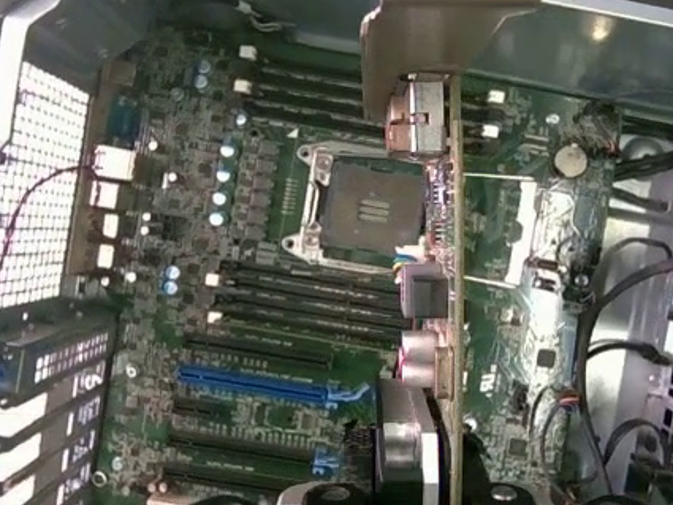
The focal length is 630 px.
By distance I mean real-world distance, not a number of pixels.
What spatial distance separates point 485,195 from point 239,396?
19.4 cm

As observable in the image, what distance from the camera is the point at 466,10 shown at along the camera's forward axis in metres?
0.101

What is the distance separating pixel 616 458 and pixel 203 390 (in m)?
0.258

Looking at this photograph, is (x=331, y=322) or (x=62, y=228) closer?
(x=62, y=228)

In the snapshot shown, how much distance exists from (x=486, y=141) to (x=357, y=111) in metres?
0.080

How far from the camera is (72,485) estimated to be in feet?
1.187

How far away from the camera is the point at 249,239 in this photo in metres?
0.382

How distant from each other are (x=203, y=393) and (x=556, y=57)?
278 mm

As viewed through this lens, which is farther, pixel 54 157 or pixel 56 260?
pixel 56 260

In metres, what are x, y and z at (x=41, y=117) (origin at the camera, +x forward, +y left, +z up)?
(0.302, 0.138, 0.063)

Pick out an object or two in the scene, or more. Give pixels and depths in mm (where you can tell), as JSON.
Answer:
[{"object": "gpu", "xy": [423, 293], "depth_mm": 138}, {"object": "motherboard", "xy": [193, 187], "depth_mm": 383}, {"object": "loose black cables", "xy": [634, 279]}, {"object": "processor socket", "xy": [352, 197], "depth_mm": 377}]

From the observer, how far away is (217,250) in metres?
0.384

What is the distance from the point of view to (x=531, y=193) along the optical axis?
1.076ft

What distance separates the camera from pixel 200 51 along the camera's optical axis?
38.1 centimetres

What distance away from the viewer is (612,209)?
382 mm

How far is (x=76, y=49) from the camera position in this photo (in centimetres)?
30.4

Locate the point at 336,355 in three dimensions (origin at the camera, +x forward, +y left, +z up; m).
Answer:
(0.381, 0.000, -0.063)

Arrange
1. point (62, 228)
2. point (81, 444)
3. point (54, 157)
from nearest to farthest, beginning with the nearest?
point (54, 157) < point (62, 228) < point (81, 444)
